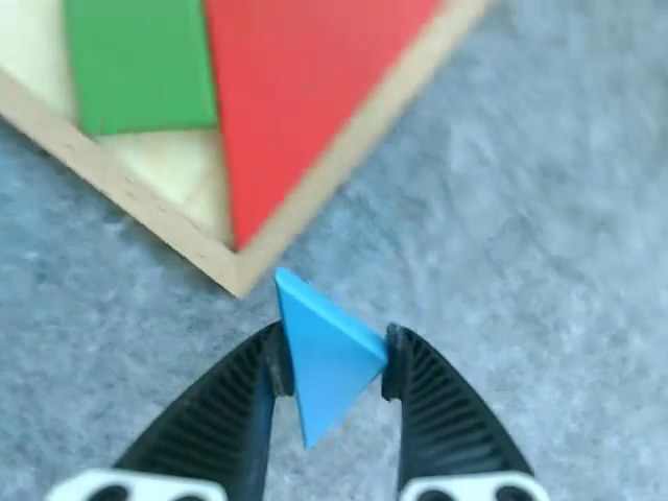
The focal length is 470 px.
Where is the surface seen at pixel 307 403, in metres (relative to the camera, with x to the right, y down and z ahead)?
(-0.010, 0.039, 0.120)

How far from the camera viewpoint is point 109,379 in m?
0.14

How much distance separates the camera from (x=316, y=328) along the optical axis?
0.11m

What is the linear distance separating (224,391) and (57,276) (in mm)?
75

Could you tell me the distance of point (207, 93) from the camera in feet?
0.41

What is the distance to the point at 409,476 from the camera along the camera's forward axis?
0.08m

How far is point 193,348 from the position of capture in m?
0.14

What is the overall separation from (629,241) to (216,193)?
135 millimetres

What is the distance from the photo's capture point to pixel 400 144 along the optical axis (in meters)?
0.14

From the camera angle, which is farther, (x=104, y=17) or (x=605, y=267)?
(x=605, y=267)

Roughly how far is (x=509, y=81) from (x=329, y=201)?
0.07m

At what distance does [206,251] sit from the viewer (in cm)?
13.4

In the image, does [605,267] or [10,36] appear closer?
[10,36]

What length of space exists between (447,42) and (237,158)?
0.07 meters

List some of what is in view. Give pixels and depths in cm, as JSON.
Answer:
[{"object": "large red wooden triangle", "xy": [302, 84], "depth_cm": 12.8}, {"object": "square wooden tray", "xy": [346, 147], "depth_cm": 13.4}, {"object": "small light-blue wooden triangle", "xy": [326, 355], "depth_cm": 11.6}, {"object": "green wooden square", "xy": [136, 62], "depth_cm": 12.1}]

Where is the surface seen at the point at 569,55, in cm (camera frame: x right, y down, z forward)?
(6.9, -6.0, 14.6)

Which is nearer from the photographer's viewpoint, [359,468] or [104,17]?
[104,17]

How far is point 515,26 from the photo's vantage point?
0.14 metres
